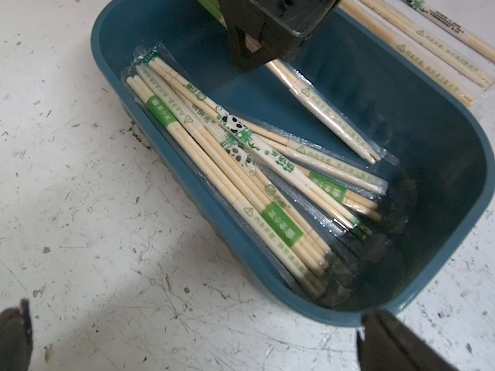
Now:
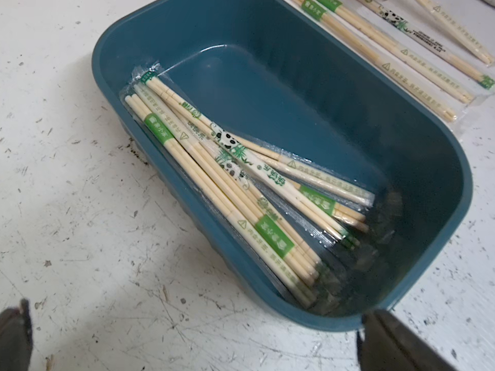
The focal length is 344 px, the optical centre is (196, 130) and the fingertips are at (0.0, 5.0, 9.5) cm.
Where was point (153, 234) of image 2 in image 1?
[156, 220]
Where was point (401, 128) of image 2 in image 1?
[416, 113]
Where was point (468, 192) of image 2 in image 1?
[490, 180]
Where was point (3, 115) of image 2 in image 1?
[0, 96]
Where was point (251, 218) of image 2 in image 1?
[258, 205]
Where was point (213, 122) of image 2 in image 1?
[219, 105]
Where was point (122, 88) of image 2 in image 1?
[123, 69]
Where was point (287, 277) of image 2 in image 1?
[296, 267]
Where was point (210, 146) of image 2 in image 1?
[216, 130]
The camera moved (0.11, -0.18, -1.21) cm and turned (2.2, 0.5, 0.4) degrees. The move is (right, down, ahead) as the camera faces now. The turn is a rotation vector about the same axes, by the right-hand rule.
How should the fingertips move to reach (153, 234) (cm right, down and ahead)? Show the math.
Same point in image 1: (156, 220)
Lens distortion: small
Without the rotation = (156, 220) rotated by (-2.2, -0.5, -0.4) degrees = (153, 235)
Parallax in y = 235 - 234 = 1 px, too small to triangulate
Depth by eye ≈ 24.4 cm
Right of the camera ≈ -3.0 cm
Down from the camera ≈ 6.9 cm
From the fingertips = (right, down, depth) - fingertips = (-3.0, 6.9, 24.4) - (0.0, 5.0, 9.5) = (-3.0, 1.9, 14.9) cm
If I closed now, would that point be between the fingertips? no
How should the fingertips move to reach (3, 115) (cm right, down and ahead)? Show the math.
Same point in image 1: (0, 96)
Lens distortion: small
Without the rotation = (0, 96) rotated by (-2.2, -0.5, -0.4) degrees = (-4, 111)
Parallax in x = -4 - 3 = -7 px, too small to triangulate
Depth by eye ≈ 29.3 cm
Right of the camera = (x - centre x) × depth / focal length = (3 - 196) × 29.3 / 344 = -16.4 cm
Down from the camera = (y - centre y) × depth / focal length = (115 - 130) × 29.3 / 344 = -1.3 cm
From the fingertips = (right, down, depth) - fingertips = (-16.4, -1.3, 29.3) - (0.0, 5.0, 9.5) = (-16.4, -6.3, 19.8) cm
If I closed now, would that point be between the fingertips? no
